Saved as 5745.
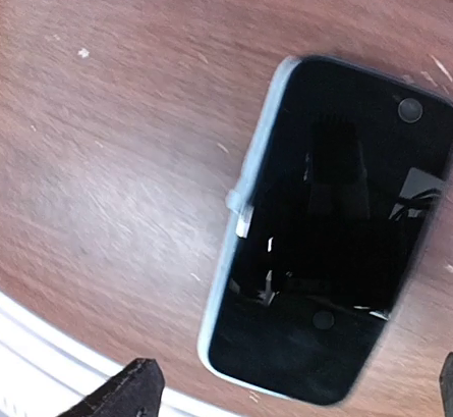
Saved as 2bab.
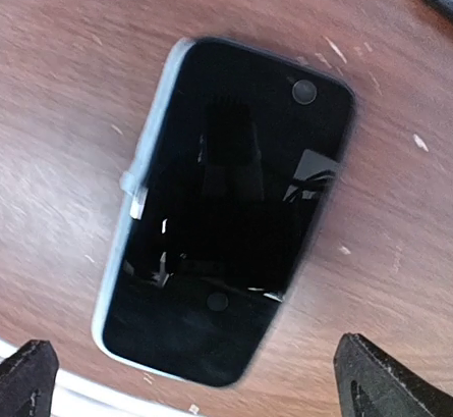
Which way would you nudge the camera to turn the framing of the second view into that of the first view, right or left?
left
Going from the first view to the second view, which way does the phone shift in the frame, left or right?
left
